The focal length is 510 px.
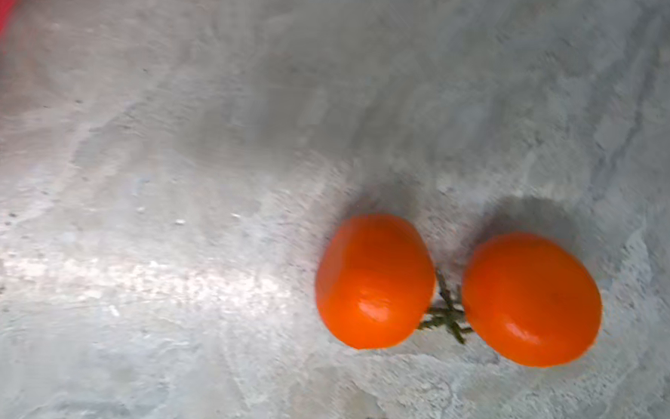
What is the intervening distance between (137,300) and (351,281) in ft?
0.282

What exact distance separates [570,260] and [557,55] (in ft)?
0.225

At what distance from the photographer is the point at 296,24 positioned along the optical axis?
18.0 cm

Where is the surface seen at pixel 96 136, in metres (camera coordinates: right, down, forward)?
(-0.088, -0.025, 0.173)

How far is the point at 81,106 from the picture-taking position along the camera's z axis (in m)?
0.169

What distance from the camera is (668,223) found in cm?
23.1

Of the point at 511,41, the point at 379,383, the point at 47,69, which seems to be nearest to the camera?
the point at 47,69

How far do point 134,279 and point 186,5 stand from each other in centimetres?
10.0

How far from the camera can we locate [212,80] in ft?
0.584

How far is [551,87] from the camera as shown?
0.207 m

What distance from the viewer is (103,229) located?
18.3cm

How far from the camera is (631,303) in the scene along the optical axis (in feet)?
0.776

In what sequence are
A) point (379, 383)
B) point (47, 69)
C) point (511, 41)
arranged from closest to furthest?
point (47, 69) < point (511, 41) < point (379, 383)

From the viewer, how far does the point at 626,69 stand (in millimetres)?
211

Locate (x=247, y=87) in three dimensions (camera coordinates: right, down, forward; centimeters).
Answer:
(-3.2, -4.2, 18.2)

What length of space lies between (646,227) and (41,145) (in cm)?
23.2

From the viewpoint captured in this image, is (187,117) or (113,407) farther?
(113,407)

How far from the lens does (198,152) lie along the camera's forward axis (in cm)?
18.3

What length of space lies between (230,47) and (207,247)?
0.071m

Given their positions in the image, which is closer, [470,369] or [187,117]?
[187,117]

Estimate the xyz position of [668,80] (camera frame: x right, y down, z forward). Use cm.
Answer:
(11.7, -4.6, 21.6)

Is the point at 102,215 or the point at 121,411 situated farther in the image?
the point at 121,411
